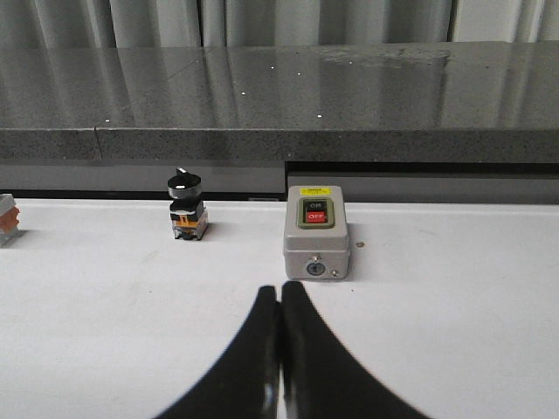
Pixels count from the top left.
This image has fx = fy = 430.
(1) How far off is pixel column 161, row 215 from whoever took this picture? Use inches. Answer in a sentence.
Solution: That's 20.1 in.
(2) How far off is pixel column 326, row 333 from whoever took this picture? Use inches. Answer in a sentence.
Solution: That's 3.4 in.
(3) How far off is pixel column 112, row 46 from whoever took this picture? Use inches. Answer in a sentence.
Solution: That's 43.4 in.
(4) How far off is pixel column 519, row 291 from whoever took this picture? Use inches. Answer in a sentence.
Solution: That's 14.8 in.
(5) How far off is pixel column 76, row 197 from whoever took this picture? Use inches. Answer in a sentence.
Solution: That's 22.0 in.
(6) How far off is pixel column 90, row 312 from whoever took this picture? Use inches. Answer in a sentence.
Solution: That's 14.5 in.
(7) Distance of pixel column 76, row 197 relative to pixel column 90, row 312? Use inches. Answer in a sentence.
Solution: It comes to 9.3 in.
